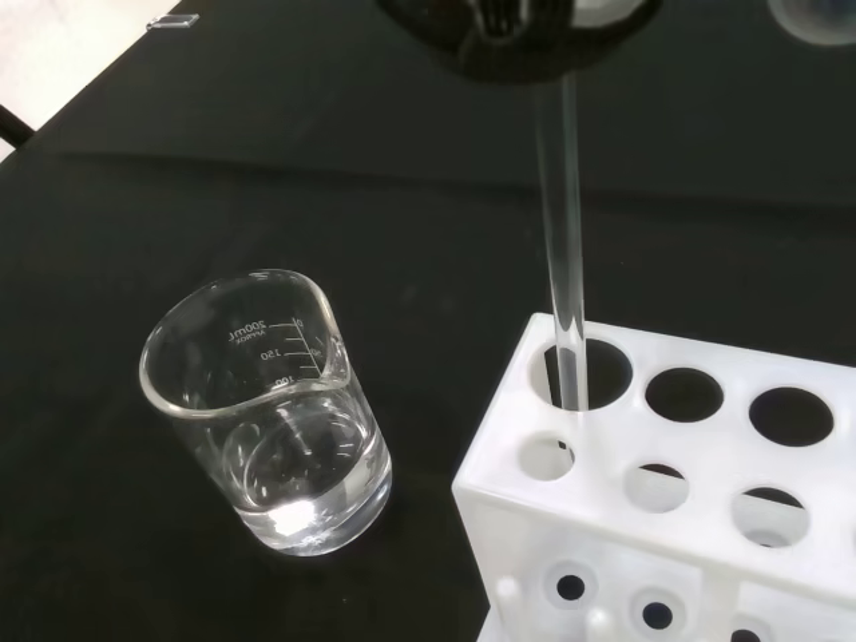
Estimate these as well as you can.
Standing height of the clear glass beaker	99 mm
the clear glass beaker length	113 mm
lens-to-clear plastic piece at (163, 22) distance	716 mm
